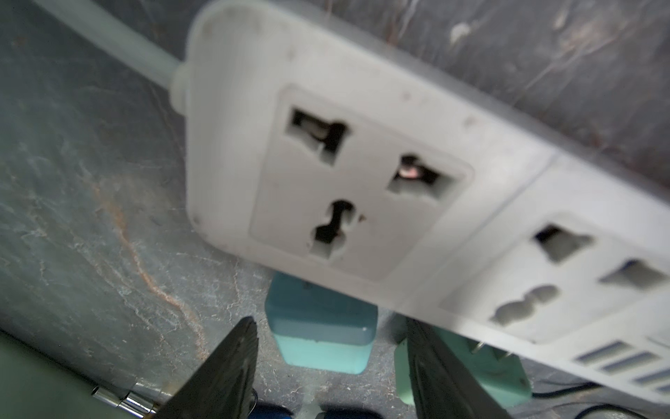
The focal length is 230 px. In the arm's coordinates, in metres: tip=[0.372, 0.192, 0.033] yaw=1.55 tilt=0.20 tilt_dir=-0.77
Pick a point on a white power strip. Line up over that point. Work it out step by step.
White power strip: pixel (515, 248)
Going straight down, the gripper lands at: (330, 336)
Gap right in the picture ≈ 0.041 m
Gap up in the picture ≈ 0.060 m
Picture right, in the arm's axes = (cos(yaw), sin(yaw)) = (cos(1.55), sin(1.55)) = (0.021, 1.000)
Picture up, in the arm's axes = (-sin(yaw), cos(yaw)) = (-1.000, 0.021)
Move = gap right · picture right + gap up · picture up = 0.041 · (0.021, 1.000) + 0.060 · (-1.000, 0.021) = (-0.059, 0.042) m
New position = tip + move = (0.372, 0.192) + (-0.059, 0.042) = (0.313, 0.234) m
Distance to move = √((-0.059)² + 0.042²) = 0.072 m
Lined up before moving (within 0.02 m)? 0.072 ≥ 0.02, so no
